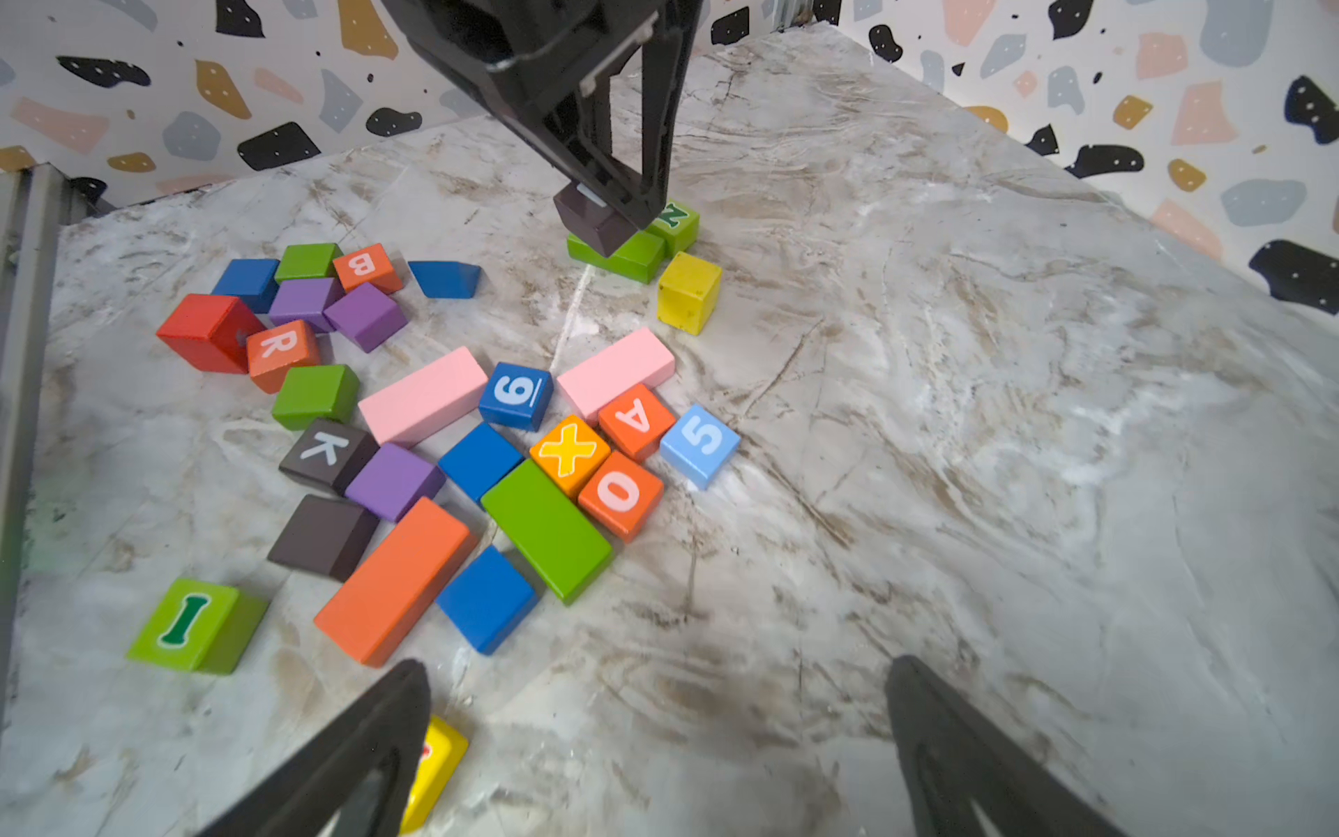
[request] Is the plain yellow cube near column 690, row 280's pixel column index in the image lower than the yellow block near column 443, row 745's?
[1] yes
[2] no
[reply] [2]
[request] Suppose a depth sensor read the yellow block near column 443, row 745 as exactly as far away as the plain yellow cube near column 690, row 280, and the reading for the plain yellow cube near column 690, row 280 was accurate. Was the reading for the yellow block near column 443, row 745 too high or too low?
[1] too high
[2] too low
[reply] [1]
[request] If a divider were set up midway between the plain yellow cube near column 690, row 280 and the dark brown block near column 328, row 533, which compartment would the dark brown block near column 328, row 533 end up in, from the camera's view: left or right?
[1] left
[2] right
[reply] [1]
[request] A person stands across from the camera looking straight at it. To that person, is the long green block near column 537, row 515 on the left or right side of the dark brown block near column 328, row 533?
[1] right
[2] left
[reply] [2]
